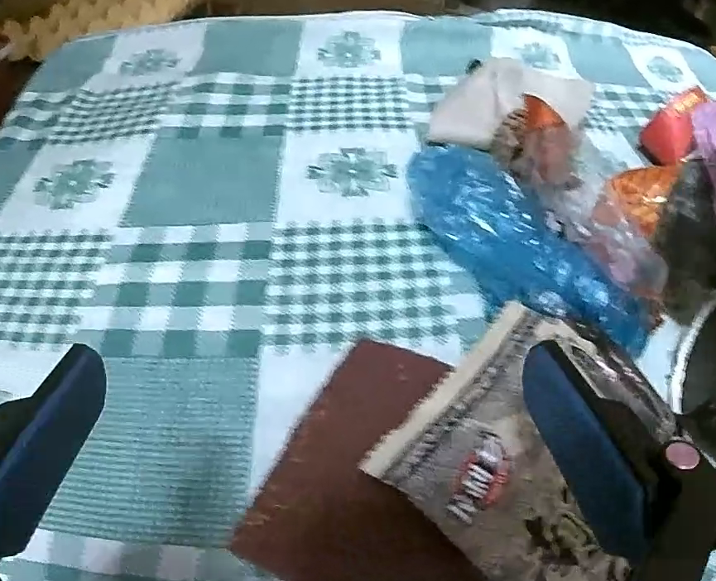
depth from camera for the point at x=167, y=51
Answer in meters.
0.349 meters

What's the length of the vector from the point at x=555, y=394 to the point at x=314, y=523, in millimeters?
74 millimeters

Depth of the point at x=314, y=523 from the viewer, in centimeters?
13.2 centimeters

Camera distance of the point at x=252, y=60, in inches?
13.5 inches

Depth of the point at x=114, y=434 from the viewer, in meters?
0.166 meters

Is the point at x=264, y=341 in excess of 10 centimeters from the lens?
yes

